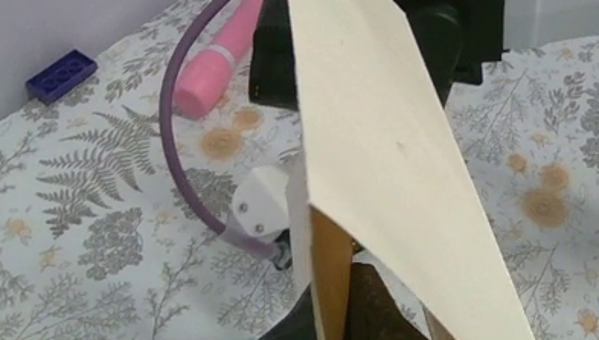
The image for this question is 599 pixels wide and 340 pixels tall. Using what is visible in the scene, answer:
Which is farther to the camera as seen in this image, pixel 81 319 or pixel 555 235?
pixel 555 235

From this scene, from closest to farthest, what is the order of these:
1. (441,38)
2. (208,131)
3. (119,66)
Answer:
(441,38) < (208,131) < (119,66)

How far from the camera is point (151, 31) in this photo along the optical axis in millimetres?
741

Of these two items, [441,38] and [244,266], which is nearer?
[441,38]

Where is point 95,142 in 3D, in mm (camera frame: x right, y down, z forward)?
(-192, -25, 642)

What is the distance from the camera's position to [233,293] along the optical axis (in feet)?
1.792

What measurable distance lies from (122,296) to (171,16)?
1.145 feet

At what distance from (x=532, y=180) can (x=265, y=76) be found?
0.351 metres

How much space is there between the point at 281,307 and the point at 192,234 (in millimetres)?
105

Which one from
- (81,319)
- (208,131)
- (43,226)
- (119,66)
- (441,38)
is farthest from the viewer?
(119,66)

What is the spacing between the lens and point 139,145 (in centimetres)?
64.1

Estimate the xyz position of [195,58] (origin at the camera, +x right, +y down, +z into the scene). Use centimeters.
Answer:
(-9.9, -10.8, 65.6)

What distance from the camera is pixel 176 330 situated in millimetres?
526

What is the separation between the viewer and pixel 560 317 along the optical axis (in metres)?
0.535

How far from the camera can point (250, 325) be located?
0.529m

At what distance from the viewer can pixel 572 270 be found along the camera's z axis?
1.851 ft

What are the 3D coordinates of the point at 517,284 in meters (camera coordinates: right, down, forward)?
(0.191, 0.100, 0.555)

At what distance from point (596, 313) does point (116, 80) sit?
0.515 meters

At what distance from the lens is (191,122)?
0.661 m

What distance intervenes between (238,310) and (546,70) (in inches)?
17.27

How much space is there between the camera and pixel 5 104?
662 mm

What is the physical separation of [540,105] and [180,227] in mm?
395

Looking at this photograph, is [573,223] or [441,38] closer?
[441,38]
